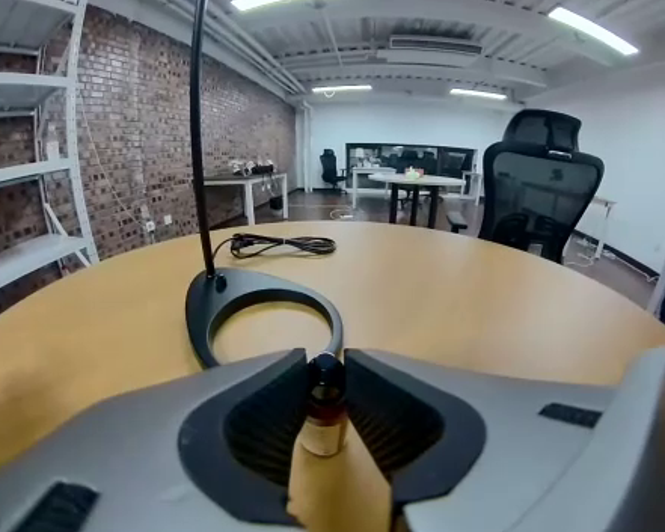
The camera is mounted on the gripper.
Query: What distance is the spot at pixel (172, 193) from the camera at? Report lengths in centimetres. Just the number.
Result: 202.9
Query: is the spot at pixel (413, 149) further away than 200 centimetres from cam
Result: Yep.
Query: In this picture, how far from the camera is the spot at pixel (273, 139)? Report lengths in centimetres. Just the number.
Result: 418.4
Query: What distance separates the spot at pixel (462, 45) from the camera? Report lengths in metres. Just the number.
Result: 2.166
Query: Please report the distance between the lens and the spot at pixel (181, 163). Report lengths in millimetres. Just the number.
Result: 2065
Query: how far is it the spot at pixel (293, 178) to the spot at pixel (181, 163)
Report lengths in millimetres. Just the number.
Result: 3496
